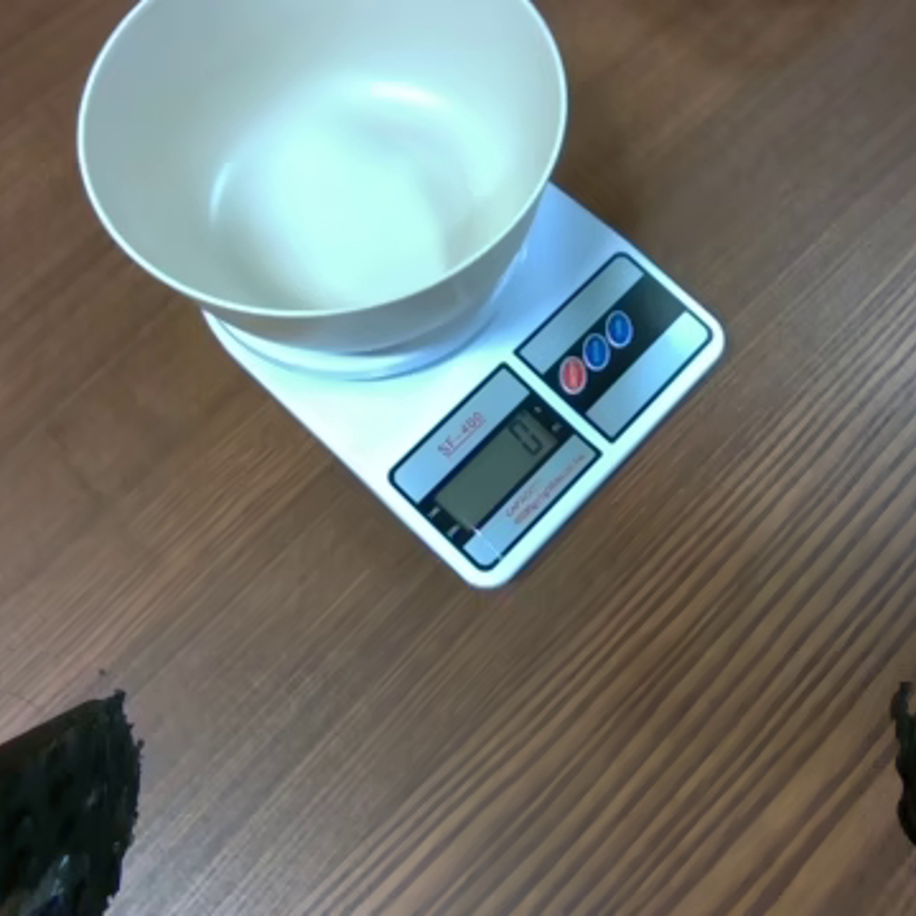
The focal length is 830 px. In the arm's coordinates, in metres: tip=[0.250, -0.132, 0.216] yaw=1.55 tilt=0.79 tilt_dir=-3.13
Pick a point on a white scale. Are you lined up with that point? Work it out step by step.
White scale: at (487, 418)
Spot straight below the gripper: (548, 746)
Offset right in the image: about -0.026 m
Offset up in the image: about 0.123 m
Image right, in the arm's axes = (cos(yaw), sin(yaw)) = (cos(1.55), sin(1.55)) = (0.021, 1.000)
Image up, in the arm's axes = (-sin(yaw), cos(yaw)) = (-1.000, 0.021)
Move = offset right * image right + offset up * image up = -0.026 * (0.021, 1.000) + 0.123 * (-1.000, 0.021) = (-0.124, -0.023) m
Target = tip + move = (0.250, -0.132) + (-0.124, -0.023) = (0.126, -0.155) m
Length of the move = sqrt((-0.124)^2 + (-0.023)^2) = 0.126 m
Lined up (within 0.02 m)? 0.126 >= 0.02, so no
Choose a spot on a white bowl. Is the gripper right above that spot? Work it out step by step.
White bowl: at (321, 136)
Spot straight below the gripper: (548, 746)
Offset right in the image: about -0.096 m
Offset up in the image: about 0.241 m
Image right, in the arm's axes = (cos(yaw), sin(yaw)) = (cos(1.55), sin(1.55)) = (0.021, 1.000)
Image up, in the arm's axes = (-sin(yaw), cos(yaw)) = (-1.000, 0.021)
Move = offset right * image right + offset up * image up = -0.096 * (0.021, 1.000) + 0.241 * (-1.000, 0.021) = (-0.243, -0.091) m
Target = tip + move = (0.250, -0.132) + (-0.243, -0.091) = (0.007, -0.223) m
Length of the move = sqrt((-0.243)^2 + (-0.091)^2) = 0.259 m
Lined up (within 0.02 m)? 0.259 >= 0.02, so no
